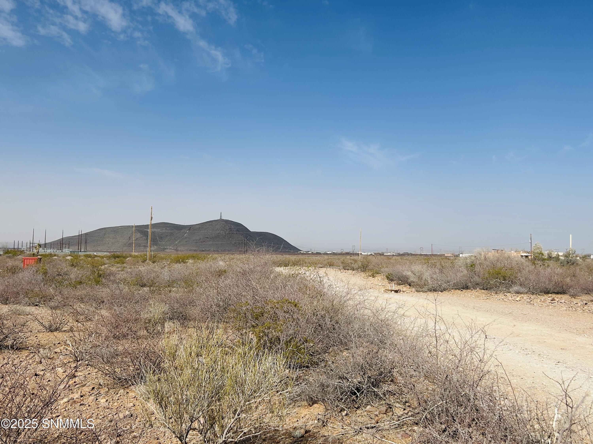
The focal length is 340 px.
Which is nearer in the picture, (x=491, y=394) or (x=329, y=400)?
(x=491, y=394)

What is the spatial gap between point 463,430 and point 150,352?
408 cm

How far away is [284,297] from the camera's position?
6289mm

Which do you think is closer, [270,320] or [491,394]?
[491,394]

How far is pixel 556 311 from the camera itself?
1084 centimetres

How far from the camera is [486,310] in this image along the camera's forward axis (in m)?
11.0

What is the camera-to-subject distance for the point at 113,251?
7506cm

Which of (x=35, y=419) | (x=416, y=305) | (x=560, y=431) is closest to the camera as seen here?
(x=560, y=431)

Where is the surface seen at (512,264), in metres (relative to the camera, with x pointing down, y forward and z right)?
(2.10, 17.05, 10.74)

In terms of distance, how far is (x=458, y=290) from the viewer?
595 inches

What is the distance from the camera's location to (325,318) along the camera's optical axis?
5.82 metres

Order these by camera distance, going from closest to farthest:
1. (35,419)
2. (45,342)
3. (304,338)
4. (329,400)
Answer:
(35,419), (329,400), (304,338), (45,342)

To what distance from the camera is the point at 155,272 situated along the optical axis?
1552 cm

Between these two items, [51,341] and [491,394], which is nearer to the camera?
[491,394]

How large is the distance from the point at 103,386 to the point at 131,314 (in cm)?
236

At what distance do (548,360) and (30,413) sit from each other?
7504 millimetres

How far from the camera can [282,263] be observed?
599 inches

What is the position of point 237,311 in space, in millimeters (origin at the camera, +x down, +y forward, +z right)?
(1693, 6449, -1106)

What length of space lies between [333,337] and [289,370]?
942 mm

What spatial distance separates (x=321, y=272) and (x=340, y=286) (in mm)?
12961

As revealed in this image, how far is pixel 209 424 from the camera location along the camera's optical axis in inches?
122

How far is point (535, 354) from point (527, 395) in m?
3.15

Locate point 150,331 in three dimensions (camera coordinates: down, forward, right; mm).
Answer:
(2162, 6789, -2886)
